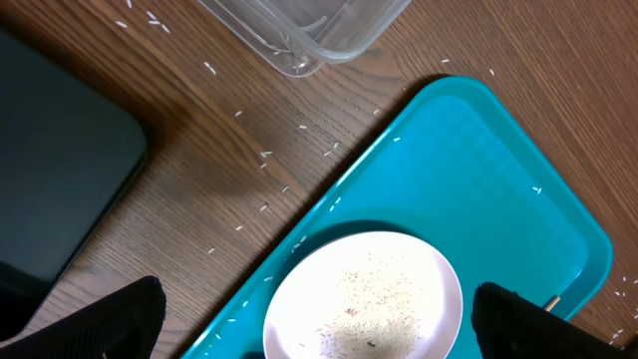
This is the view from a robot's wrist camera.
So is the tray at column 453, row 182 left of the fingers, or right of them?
right
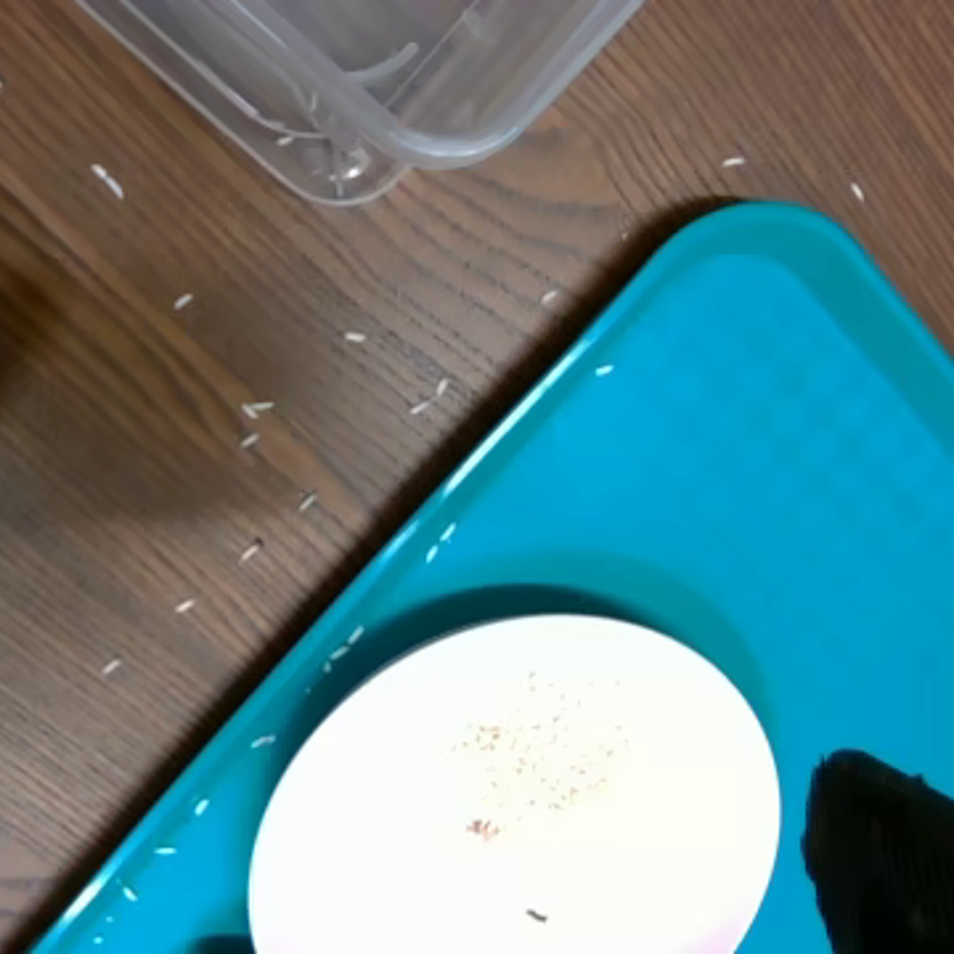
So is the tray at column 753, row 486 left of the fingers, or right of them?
right
